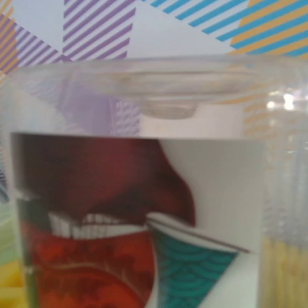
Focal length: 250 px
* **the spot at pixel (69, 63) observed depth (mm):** 289
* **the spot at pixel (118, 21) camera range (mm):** 226
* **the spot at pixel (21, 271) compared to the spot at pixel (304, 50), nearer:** spot at pixel (21, 271)
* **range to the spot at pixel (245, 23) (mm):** 168
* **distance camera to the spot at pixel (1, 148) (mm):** 507
